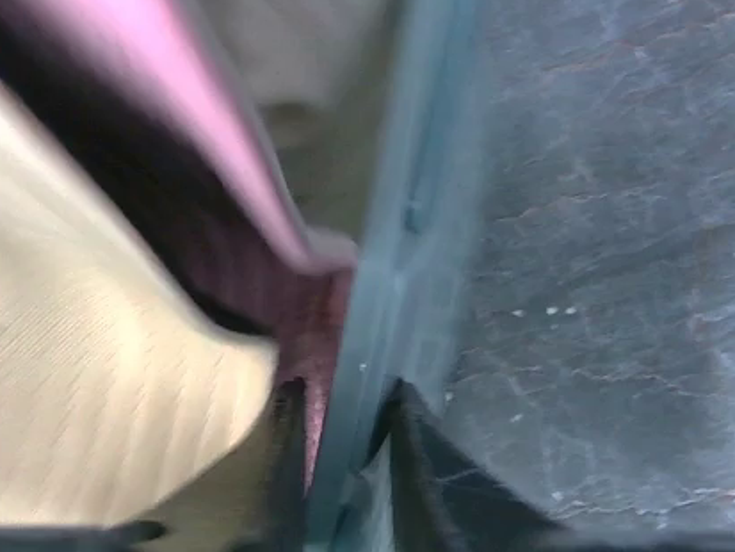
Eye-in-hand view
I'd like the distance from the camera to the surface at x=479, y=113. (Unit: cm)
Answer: Close to 30.3 cm.
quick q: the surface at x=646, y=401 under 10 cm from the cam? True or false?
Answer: False
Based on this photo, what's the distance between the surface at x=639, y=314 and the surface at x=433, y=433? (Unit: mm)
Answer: ~175 mm
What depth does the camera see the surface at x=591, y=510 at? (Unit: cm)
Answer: I'd say 25.8 cm.
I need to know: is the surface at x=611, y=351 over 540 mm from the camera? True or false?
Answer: False
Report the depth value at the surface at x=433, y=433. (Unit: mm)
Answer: It's roughly 112 mm from the lens.
